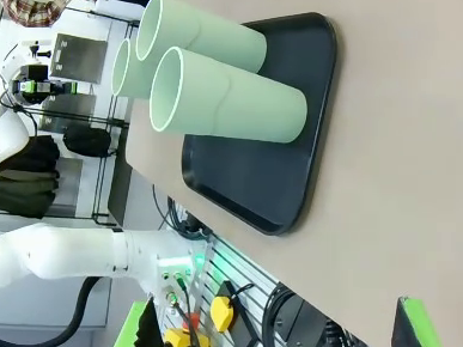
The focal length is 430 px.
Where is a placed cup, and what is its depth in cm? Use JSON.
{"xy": [201, 96], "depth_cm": 39.8}
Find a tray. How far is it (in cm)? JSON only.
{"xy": [260, 181], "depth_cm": 54.6}
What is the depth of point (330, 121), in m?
0.45
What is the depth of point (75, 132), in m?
3.90
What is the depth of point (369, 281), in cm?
38.7
